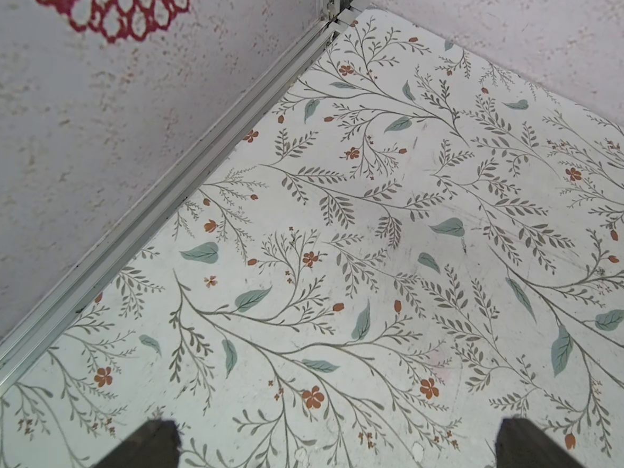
lens-to-surface at (480, 237) distance = 30.9 cm
lens-to-surface at (545, 96) distance = 36.6 cm
lens-to-surface at (305, 398) distance = 26.9 cm
lens-to-surface at (70, 131) distance = 30.6 cm
lens-to-surface at (572, 390) distance = 25.5 cm
lens-to-surface at (366, 399) distance = 26.6 cm
